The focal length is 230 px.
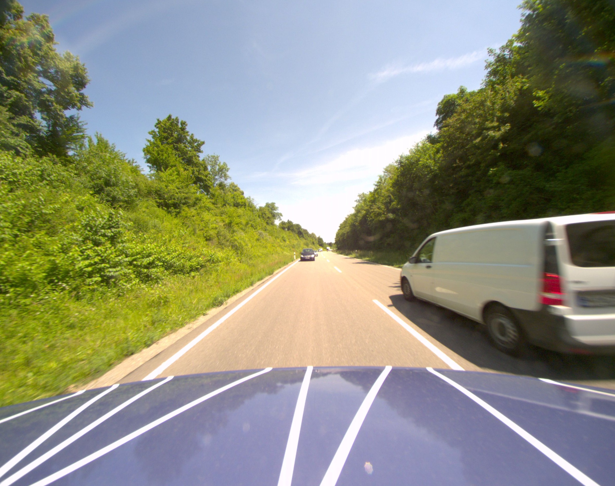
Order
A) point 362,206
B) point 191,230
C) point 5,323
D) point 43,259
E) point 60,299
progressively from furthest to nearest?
1. point 362,206
2. point 191,230
3. point 43,259
4. point 60,299
5. point 5,323

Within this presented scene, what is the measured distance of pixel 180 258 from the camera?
42.6ft

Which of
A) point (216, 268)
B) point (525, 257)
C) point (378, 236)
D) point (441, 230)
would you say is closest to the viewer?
point (525, 257)

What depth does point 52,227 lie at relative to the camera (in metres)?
9.22

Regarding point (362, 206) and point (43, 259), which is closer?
point (43, 259)

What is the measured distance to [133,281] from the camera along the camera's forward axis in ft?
31.1

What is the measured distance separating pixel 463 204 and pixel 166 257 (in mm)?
19331

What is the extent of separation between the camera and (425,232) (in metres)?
22.2

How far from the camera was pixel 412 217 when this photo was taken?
23979mm

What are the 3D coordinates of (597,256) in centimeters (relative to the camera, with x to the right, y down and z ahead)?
(266, 12, 209)

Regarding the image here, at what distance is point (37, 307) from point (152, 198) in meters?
20.2

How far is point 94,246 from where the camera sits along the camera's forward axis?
913 centimetres

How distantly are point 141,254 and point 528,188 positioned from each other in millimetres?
19332

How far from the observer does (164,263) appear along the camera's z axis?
11.8 m

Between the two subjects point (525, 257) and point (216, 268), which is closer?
point (525, 257)

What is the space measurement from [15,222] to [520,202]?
2031 centimetres

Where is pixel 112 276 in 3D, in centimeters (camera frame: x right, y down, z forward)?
(-689, 121, 828)

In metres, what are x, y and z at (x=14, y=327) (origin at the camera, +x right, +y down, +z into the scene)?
(-6.65, 1.91, 5.31)

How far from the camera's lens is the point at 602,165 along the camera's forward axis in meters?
9.01

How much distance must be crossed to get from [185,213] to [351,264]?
656 inches

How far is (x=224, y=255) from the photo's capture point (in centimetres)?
2198

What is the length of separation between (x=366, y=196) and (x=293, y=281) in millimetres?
52735

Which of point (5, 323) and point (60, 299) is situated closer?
point (5, 323)
